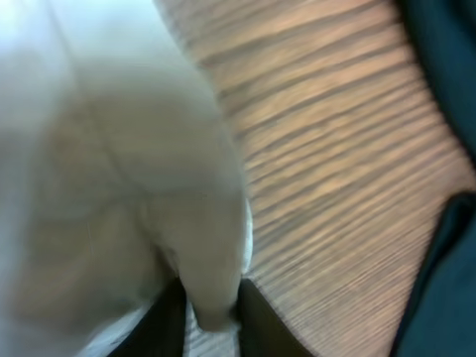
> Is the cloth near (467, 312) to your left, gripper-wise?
No
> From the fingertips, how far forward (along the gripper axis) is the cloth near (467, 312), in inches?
2.2
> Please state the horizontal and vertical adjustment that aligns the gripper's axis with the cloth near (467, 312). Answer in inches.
right 5.5; down 2.6
